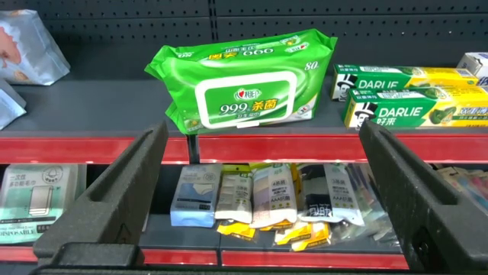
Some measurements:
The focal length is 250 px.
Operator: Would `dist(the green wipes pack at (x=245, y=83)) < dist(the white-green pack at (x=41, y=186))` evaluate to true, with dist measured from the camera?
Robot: Yes
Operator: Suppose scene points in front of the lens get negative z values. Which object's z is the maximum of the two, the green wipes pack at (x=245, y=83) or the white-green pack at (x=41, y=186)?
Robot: The green wipes pack
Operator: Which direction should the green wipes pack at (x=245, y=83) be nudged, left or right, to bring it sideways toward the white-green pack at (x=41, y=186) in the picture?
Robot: Left
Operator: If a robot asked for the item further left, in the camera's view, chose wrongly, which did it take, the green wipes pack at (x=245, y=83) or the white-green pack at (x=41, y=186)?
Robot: The green wipes pack
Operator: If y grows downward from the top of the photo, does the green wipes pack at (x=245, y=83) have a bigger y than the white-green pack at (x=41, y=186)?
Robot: No
